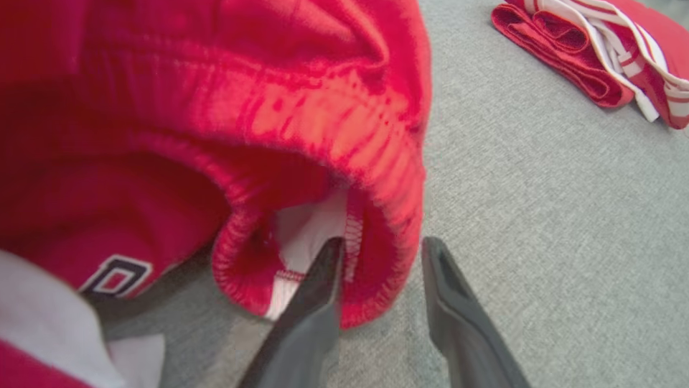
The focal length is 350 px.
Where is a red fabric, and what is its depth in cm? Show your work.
Position in the image: (543, 33)
Edges: (505, 4), (632, 98)
Apparent size = √((632 - 505)² + (98 - 4)²) = 158 px
True size ≈ 11.6 cm
Depth = focal length · true size / apparent size = 350 · 11.6 / 158 = 25.7 cm
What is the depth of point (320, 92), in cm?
7.4
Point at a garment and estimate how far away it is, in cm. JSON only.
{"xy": [646, 49], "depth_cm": 23.1}
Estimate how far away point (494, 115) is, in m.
0.202
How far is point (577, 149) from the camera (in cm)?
20.4
